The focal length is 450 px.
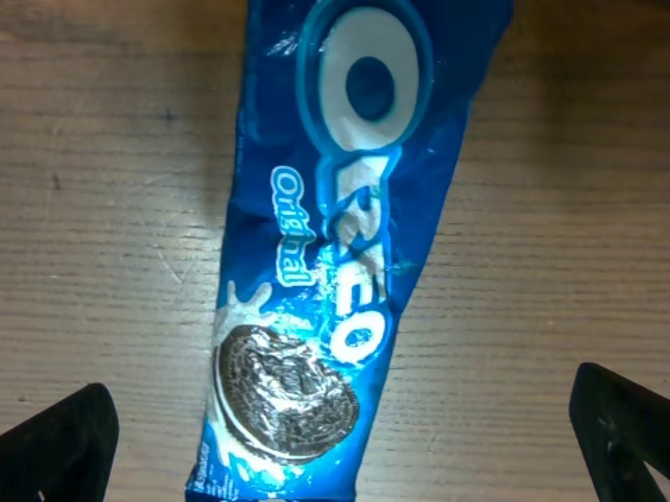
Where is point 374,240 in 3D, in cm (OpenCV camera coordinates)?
(0.9, -0.2, 10.7)

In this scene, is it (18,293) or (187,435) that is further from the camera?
(187,435)

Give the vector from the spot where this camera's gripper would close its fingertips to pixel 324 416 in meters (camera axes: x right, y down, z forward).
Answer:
(-0.002, 0.013, 0.034)

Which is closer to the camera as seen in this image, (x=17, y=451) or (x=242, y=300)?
(x=17, y=451)

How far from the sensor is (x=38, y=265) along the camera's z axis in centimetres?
13.8

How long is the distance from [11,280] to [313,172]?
0.357ft

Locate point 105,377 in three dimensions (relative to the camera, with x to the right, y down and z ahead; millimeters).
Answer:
(-81, 44, 157)

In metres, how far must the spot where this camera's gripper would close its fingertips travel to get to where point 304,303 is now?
0.029

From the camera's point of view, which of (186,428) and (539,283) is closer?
(539,283)

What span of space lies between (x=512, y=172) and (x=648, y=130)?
3.6cm

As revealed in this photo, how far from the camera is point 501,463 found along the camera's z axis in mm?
176

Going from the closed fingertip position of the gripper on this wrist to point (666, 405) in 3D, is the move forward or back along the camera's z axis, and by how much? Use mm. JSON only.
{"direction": "back", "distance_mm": 21}

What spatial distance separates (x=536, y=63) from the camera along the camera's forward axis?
0.113m

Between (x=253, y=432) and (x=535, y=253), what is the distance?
0.325 ft

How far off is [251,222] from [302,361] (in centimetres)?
4.0

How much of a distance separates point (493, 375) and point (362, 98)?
11.1cm

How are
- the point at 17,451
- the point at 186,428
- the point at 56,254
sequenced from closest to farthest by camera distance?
the point at 17,451 → the point at 56,254 → the point at 186,428

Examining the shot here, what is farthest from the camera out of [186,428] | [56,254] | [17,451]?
[186,428]

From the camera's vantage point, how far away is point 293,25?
0.085 m

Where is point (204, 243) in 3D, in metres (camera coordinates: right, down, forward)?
(-0.039, -0.002, 0.135)

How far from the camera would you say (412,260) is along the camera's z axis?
114 millimetres

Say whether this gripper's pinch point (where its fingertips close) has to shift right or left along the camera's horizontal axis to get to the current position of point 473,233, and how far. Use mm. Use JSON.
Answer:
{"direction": "right", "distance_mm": 42}

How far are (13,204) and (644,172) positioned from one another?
0.179 m

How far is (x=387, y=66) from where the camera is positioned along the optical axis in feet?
0.285

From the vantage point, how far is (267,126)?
0.096 metres

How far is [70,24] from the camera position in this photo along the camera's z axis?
0.355 feet

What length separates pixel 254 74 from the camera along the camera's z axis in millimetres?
92
